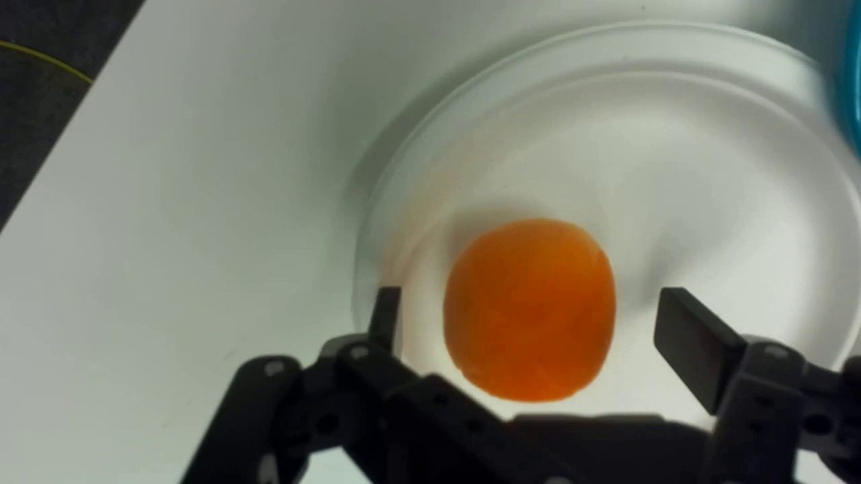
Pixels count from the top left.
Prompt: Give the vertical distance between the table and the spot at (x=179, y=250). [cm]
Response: 0.0

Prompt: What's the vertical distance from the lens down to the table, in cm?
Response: 16.7

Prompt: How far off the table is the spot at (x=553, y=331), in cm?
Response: 4.5

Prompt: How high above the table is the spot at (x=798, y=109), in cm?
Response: 1.8

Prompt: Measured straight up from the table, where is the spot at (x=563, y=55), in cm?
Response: 2.1

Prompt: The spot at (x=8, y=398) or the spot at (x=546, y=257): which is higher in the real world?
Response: spot at (x=546, y=257)

